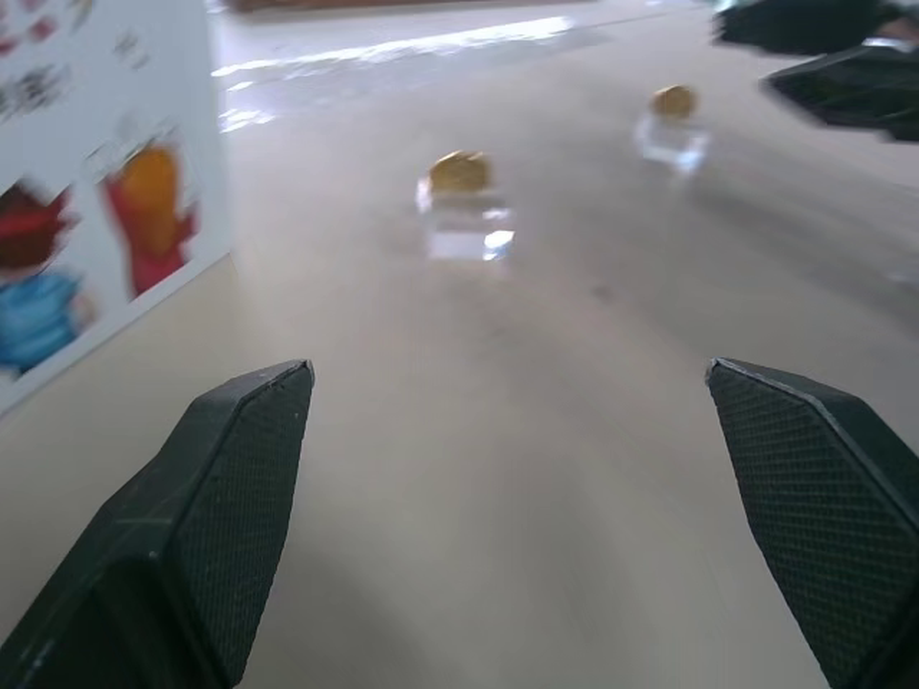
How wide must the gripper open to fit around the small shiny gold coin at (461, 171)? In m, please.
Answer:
0.015
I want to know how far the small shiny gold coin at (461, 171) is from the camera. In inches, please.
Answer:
8.5
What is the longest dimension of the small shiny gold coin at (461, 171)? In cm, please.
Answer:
2.3
